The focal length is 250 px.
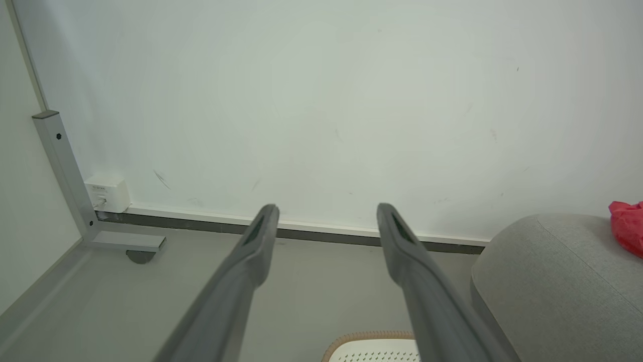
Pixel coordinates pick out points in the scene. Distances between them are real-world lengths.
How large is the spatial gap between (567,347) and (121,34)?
105.3 cm

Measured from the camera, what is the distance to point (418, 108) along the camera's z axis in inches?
24.41

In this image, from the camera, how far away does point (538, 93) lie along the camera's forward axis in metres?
0.610

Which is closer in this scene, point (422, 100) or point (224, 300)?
point (224, 300)

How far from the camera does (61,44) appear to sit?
1.668ft

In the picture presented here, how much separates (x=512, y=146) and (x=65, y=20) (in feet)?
3.729

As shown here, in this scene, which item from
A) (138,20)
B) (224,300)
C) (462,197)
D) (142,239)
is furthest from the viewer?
(462,197)

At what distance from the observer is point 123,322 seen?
514mm

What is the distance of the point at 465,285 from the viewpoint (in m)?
0.752

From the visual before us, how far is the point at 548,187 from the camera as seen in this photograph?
2.505ft

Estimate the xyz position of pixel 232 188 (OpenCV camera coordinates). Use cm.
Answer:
(-26.1, -0.9, 71.3)

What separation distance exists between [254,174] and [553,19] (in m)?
0.815

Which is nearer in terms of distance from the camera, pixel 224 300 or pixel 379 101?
pixel 224 300

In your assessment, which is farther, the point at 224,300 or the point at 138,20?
the point at 138,20

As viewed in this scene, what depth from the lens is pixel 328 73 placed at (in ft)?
1.868

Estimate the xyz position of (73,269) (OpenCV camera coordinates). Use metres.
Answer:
(-0.627, 0.196, 0.585)

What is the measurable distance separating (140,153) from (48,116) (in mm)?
206

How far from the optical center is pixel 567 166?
2.380ft

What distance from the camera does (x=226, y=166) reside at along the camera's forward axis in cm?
67.7

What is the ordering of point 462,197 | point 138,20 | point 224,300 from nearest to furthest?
point 224,300
point 138,20
point 462,197

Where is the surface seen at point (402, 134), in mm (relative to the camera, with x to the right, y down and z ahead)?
(212, -150, 653)

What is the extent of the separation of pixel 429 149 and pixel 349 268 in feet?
1.373

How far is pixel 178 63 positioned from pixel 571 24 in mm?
907
